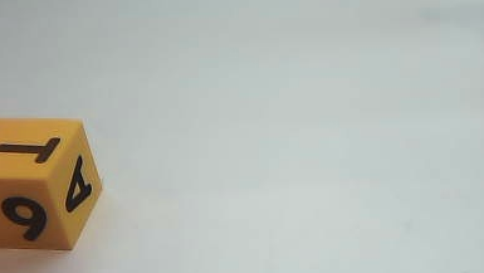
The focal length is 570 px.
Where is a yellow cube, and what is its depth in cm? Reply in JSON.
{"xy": [24, 181], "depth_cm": 27.5}
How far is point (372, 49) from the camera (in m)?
0.480
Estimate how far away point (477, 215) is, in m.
0.325
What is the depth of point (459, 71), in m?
0.451
